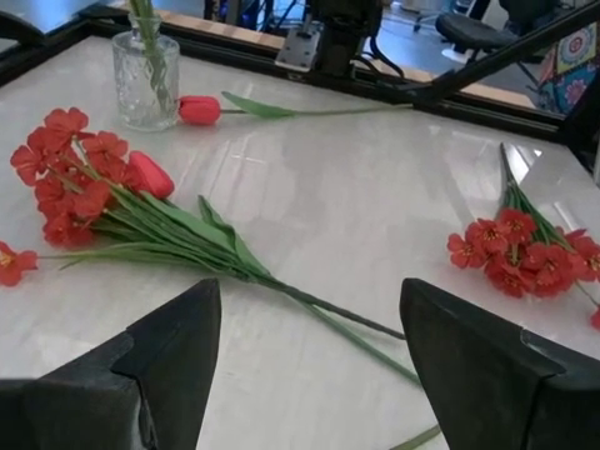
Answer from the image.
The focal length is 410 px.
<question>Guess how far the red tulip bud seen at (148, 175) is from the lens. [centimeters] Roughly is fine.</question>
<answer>It's 31 cm away.</answer>
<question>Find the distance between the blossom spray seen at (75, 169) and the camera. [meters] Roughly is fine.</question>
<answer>I'd say 0.28 m.</answer>
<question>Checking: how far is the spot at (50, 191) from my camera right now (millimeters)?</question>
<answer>279 mm.</answer>
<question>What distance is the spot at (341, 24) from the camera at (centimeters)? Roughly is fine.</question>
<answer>About 54 cm from the camera.</answer>
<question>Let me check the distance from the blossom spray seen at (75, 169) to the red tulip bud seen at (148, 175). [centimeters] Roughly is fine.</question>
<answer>5 cm or so.</answer>
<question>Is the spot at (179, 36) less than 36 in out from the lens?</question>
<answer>yes</answer>
